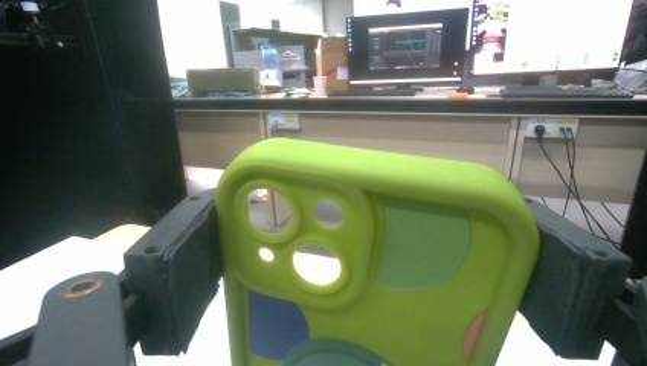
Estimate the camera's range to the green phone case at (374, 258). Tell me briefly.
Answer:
The camera is 0.08 m from the green phone case at (374, 258).
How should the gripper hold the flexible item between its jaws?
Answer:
Gently, by its side edges
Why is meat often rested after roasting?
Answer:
So it keeps more of its juices
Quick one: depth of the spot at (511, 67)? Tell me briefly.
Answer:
About 1.63 m from the camera.
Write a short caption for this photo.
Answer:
Gripper holding an item near a desk
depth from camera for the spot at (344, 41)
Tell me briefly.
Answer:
1.82 m, roughly.
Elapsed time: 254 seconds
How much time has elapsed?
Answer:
254 seconds
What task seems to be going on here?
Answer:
A gripper is picking up or moving a phone case.
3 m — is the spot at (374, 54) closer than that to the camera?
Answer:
Yes
